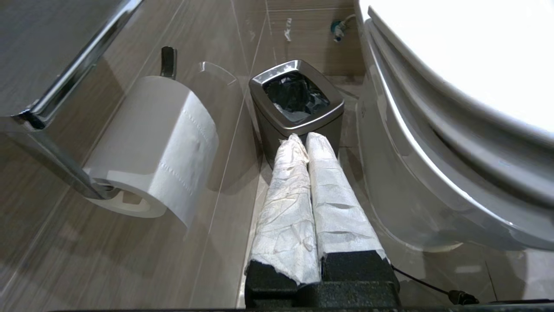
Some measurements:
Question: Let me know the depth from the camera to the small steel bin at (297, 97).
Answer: 72 cm

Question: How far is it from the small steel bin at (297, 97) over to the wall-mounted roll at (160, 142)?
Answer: 55 cm

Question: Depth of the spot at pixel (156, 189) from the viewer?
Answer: 19 cm

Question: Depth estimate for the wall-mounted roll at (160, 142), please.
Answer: 21 cm

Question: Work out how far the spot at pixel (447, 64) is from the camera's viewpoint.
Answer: 43 cm

